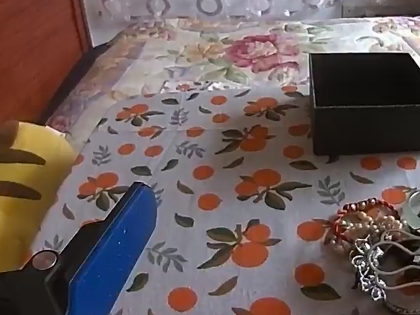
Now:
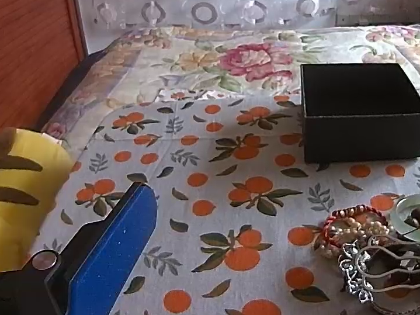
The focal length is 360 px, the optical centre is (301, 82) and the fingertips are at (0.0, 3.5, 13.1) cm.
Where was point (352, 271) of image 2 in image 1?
[365, 268]
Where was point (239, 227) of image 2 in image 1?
[246, 222]
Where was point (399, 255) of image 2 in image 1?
[413, 250]
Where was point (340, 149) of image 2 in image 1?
[350, 140]
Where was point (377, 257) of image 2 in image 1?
[389, 253]
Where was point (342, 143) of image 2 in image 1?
[352, 134]
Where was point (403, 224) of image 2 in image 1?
[416, 218]
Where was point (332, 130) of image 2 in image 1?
[341, 120]
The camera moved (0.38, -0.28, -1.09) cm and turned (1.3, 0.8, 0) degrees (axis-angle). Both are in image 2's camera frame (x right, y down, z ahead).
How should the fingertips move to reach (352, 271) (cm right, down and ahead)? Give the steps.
In image 1: (365, 268)
Lens distortion: too large to triangulate
Depth ≈ 22.7 cm
Right of the camera ≈ 3.6 cm
Down from the camera ≈ 13.4 cm
Offset = (right, down, depth) − fingertips = (3.6, 13.4, 22.7) − (0.0, 3.5, 13.1) = (3.6, 9.9, 9.6) cm
Between the fingers? no
